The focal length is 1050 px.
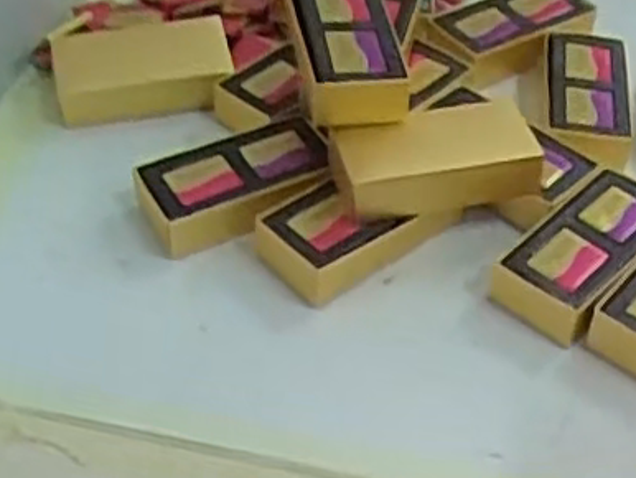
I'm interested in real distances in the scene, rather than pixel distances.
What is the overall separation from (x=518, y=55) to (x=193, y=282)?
0.941ft

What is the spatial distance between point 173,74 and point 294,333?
20.4 centimetres

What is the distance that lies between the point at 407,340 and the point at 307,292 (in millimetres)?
64

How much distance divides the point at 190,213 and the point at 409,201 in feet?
0.410

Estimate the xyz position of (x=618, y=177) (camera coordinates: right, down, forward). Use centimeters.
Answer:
(18.2, -3.7, 62.6)

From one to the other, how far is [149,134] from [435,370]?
0.833 ft

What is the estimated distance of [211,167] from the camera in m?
0.626

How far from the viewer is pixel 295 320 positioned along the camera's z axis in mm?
591

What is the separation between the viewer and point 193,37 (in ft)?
2.300

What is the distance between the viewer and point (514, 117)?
624 millimetres

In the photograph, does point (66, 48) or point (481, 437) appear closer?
point (481, 437)

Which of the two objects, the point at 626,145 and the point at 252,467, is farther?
the point at 626,145

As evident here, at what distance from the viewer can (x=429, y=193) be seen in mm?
591

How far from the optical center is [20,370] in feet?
1.828

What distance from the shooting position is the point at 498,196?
23.95 inches

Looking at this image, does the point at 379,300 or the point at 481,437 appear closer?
the point at 481,437

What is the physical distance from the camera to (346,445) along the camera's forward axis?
20.99 inches

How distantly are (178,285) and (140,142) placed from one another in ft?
0.409

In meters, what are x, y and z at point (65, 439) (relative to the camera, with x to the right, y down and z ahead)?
(-0.124, 0.099, 0.532)

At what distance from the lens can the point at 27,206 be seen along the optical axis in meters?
0.636

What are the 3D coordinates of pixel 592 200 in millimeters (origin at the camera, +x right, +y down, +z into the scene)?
(161, -23, 608)

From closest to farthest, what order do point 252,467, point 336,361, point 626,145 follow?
point 252,467 < point 336,361 < point 626,145

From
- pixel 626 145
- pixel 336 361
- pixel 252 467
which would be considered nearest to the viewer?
pixel 252 467
